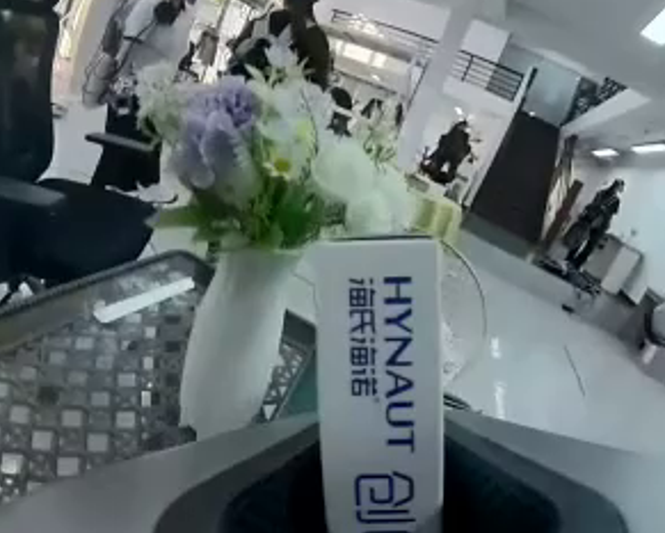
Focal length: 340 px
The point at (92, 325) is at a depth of 438 millimetres.
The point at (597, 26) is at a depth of 2288 millimetres.
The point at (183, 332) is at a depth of 500 millimetres.
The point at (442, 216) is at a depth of 2072 millimetres.
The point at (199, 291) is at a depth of 594 millimetres.
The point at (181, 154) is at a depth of 223 millimetres.
